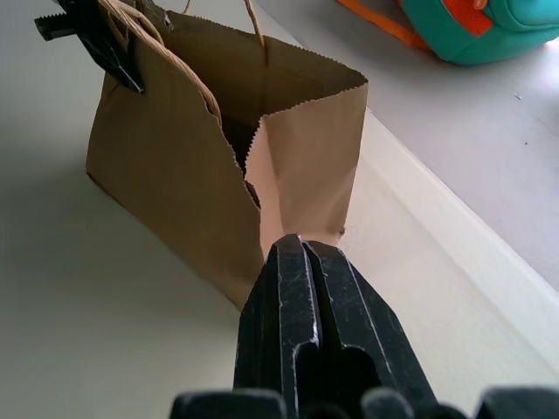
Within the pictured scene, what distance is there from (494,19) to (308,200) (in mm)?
391

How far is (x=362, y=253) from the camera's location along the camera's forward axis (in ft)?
0.909

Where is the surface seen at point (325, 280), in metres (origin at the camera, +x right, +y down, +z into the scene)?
(0.010, 0.014, 0.068)

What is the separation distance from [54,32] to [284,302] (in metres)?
0.250

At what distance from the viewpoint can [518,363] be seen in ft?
0.791

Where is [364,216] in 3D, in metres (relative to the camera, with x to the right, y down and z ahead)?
(0.077, 0.005, 0.295)

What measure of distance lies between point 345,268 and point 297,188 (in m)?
0.118

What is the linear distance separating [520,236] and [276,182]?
0.251m

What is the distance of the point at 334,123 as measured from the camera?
0.573ft

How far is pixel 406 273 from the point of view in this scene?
0.890ft

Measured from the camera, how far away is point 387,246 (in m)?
0.282

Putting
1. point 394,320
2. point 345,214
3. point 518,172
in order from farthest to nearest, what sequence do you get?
point 518,172 → point 345,214 → point 394,320

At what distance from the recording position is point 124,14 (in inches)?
7.65

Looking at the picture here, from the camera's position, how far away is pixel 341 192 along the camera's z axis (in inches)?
8.78

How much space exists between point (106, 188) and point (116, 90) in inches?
3.31

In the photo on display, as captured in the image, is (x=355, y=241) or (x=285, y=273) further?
(x=355, y=241)

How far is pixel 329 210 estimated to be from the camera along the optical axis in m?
0.225

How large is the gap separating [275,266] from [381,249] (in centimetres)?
22.8

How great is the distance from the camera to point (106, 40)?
0.689 feet

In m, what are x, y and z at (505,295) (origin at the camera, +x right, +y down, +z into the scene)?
(0.182, 0.068, 0.268)

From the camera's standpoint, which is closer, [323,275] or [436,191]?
[323,275]

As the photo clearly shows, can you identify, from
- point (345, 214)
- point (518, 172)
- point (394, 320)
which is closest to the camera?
point (394, 320)
